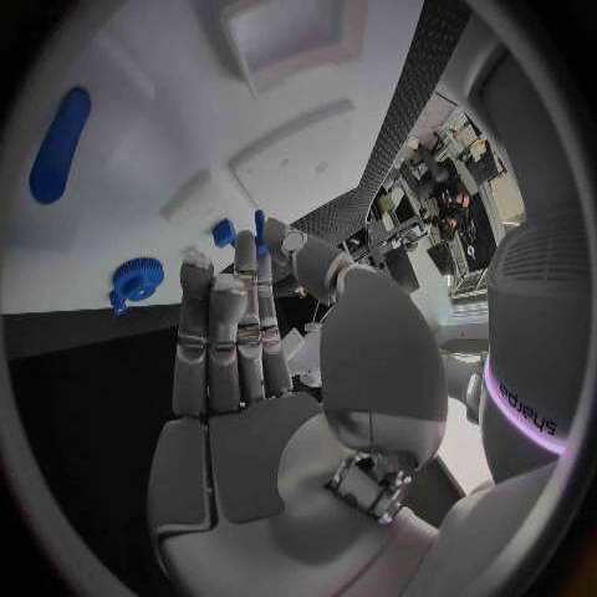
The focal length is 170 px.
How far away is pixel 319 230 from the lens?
0.373 m

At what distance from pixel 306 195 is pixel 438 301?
150.89 inches

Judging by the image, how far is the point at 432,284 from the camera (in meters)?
2.651

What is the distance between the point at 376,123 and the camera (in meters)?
0.132

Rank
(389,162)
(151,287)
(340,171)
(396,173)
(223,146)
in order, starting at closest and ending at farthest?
(223,146) → (151,287) → (340,171) → (389,162) → (396,173)

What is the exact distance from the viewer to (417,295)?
9.509 feet

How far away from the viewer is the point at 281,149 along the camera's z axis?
0.118m

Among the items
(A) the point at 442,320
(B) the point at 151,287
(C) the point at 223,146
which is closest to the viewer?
(C) the point at 223,146

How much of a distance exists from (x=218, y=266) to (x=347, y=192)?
247mm

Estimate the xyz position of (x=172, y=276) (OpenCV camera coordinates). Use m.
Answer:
(-0.170, -0.023, 0.194)

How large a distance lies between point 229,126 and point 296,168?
3.18 inches

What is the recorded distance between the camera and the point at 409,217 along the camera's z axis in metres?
1.115

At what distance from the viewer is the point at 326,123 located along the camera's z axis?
111mm

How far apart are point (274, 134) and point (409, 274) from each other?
1.404 m

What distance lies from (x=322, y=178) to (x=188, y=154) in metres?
0.157

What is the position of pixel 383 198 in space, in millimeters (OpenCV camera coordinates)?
(686, -612, 1094)

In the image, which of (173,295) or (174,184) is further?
(173,295)

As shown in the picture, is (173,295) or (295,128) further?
(173,295)

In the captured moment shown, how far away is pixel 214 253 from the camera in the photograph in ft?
0.693

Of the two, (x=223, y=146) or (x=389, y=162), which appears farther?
(x=389, y=162)

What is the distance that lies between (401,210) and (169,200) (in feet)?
5.276

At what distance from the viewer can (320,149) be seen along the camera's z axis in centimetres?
13.8

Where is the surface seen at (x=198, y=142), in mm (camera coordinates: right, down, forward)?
(-63, -81, 80)
